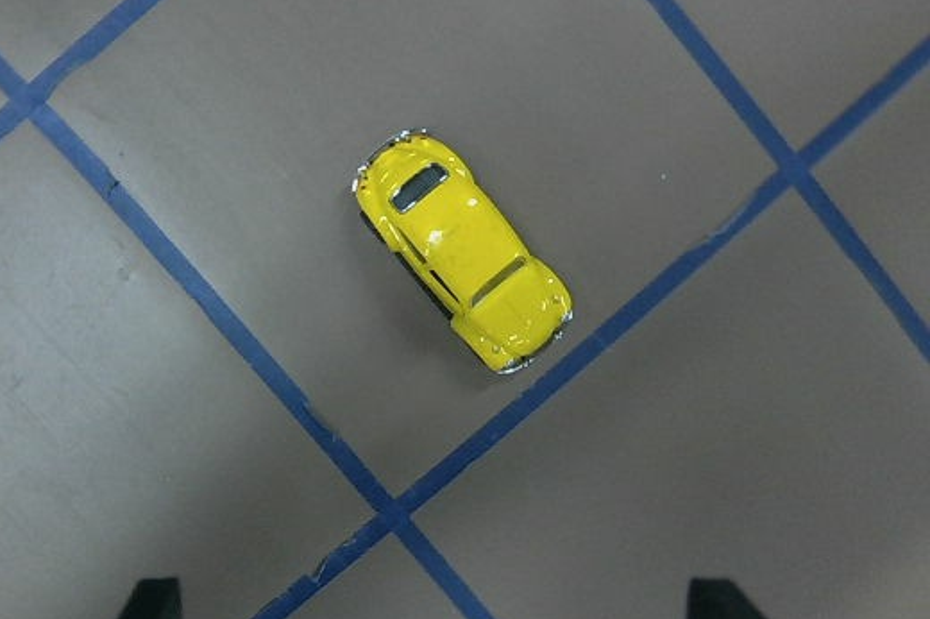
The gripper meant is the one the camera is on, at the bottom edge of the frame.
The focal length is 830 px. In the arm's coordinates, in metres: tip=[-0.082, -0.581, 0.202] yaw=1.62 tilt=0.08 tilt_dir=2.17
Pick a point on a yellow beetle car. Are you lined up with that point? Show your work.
Yellow beetle car: at (503, 299)
Spot straight below the gripper: (360, 399)
Error right in the image ≈ 0.059 m
Error up in the image ≈ 0.045 m
Image right, in the arm's axes = (cos(yaw), sin(yaw)) = (cos(1.62), sin(1.62)) = (-0.049, 0.999)
Image up, in the arm's axes = (-sin(yaw), cos(yaw)) = (-0.999, -0.049)
Move = error right · image right + error up · image up = 0.059 · (-0.049, 0.999) + 0.045 · (-0.999, -0.049) = (-0.048, 0.057) m
New position = tip + move = (-0.082, -0.581) + (-0.048, 0.057) = (-0.130, -0.524) m
Length of the move = √((-0.048)² + 0.057²) = 0.075 m
Lined up (within 0.02 m)? 0.075 ≥ 0.02, so no
